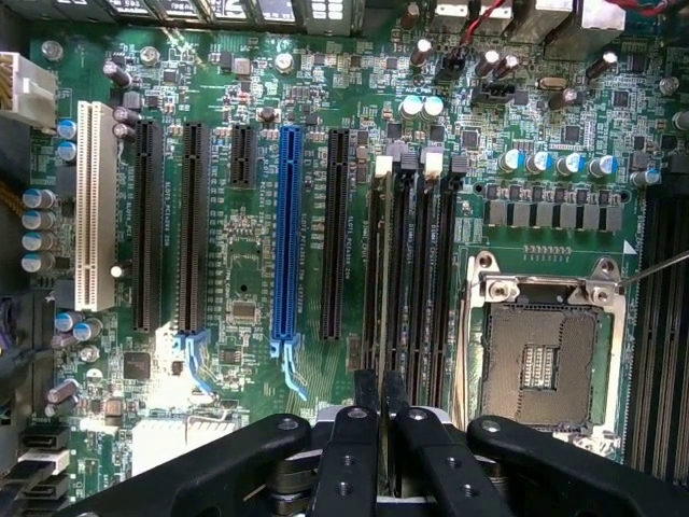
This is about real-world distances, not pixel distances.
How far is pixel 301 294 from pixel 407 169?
70 mm

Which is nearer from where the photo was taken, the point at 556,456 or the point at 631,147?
the point at 556,456

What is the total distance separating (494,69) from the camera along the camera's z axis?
0.592 ft

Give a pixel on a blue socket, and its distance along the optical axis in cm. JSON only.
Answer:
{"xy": [286, 236], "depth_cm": 17.9}

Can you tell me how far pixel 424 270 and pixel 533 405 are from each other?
0.08 metres

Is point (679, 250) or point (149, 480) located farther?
point (679, 250)

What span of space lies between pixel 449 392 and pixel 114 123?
185 mm

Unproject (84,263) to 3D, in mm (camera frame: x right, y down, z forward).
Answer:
(-105, 0, 170)

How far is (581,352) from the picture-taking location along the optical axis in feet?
0.62

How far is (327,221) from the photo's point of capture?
17.9 cm

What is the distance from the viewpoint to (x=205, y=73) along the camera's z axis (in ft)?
0.59

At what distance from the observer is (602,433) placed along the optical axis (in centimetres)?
19.3

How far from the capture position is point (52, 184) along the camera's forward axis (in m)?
0.18

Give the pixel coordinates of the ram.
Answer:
(383, 269)

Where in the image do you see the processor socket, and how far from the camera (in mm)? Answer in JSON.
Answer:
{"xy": [537, 361], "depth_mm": 191}

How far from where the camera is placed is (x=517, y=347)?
0.622 feet

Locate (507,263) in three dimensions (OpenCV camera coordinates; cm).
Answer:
(7.3, 0.0, 18.9)

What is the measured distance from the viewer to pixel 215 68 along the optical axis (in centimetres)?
18.1

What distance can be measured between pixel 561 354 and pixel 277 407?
0.428 ft

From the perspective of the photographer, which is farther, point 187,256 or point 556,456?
point 187,256
